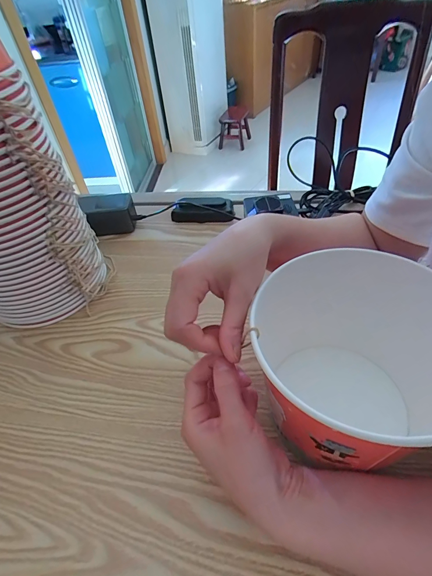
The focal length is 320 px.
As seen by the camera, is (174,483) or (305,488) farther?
(174,483)

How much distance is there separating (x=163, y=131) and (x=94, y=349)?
2621 mm

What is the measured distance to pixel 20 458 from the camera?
0.314m

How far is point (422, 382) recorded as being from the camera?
30.7 cm

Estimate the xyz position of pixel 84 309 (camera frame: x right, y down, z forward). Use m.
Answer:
(-0.180, 0.029, 0.443)

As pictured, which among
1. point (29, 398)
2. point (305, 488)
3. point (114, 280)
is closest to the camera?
point (305, 488)

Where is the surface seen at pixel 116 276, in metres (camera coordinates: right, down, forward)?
(-0.149, -0.017, 0.484)

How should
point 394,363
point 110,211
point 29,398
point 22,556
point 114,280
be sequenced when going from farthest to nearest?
1. point 110,211
2. point 114,280
3. point 29,398
4. point 394,363
5. point 22,556

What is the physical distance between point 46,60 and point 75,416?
2377mm

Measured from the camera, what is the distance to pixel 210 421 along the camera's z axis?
0.805 ft

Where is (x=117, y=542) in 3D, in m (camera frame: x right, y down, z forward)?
(-0.080, 0.206, 0.261)

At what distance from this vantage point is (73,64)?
88.35 inches

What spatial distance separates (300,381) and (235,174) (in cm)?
238.1

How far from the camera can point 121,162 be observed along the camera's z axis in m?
2.427

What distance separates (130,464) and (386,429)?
0.242m

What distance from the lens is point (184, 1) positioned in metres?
2.077

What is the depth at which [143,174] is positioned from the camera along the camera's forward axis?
7.856 ft

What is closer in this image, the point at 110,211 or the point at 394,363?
the point at 394,363

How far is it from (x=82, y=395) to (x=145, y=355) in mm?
79

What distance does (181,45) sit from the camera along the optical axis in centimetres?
219.1

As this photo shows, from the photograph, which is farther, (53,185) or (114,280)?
(114,280)

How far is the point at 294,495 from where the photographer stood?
224mm

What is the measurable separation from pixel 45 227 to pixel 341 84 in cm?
98.1
